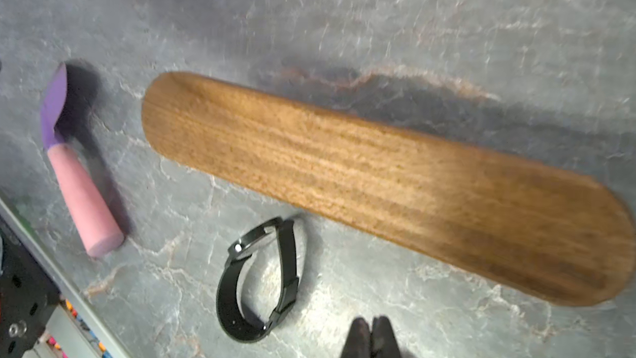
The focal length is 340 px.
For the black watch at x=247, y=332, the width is 5.5 cm.
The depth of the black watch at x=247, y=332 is 23.6 cm.
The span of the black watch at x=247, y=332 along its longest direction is 8.0 cm.
